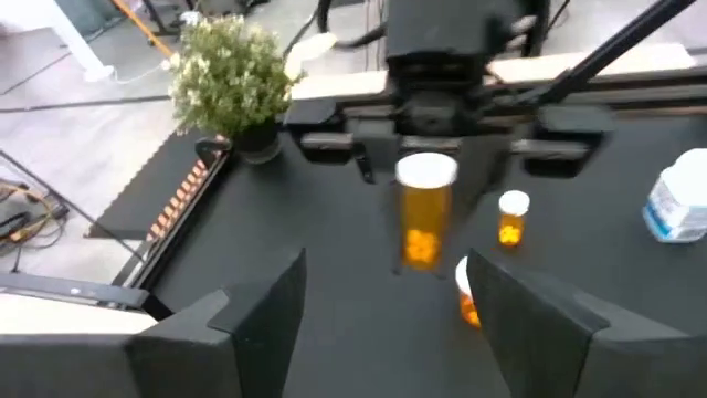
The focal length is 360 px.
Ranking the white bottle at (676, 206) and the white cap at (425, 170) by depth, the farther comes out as the white bottle.
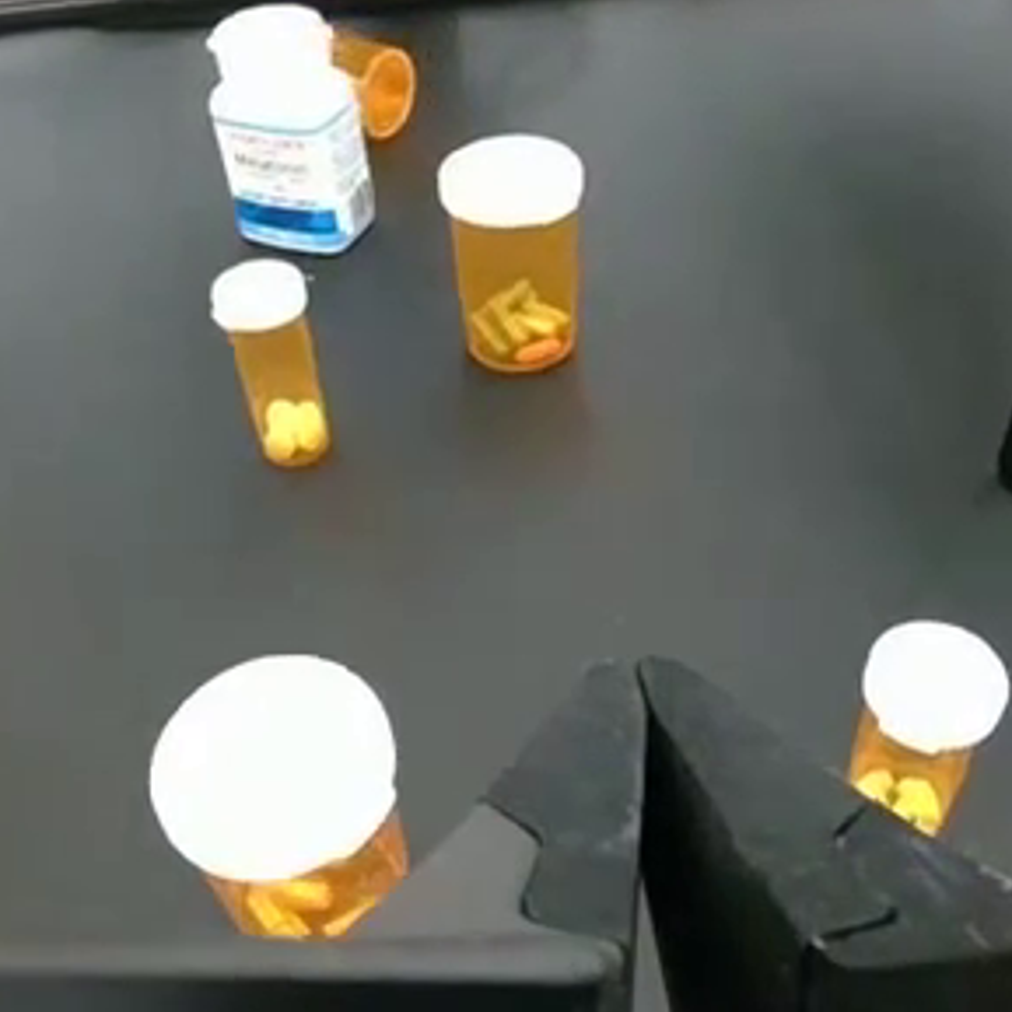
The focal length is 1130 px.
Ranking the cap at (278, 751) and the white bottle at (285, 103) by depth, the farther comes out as the white bottle.
